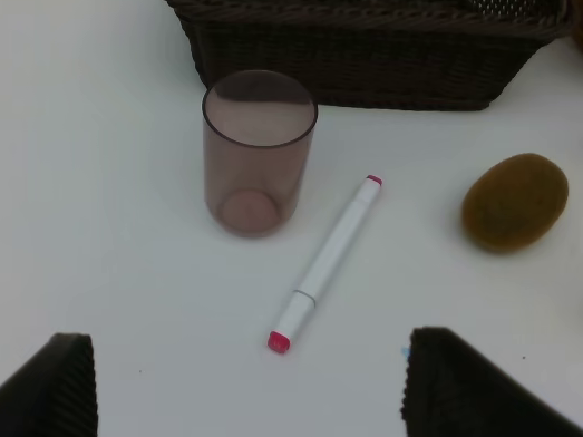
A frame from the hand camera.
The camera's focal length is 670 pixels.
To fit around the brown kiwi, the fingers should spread 3.0 inches.
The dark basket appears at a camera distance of 18.9 inches.
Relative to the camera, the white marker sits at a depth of 17.8 inches.
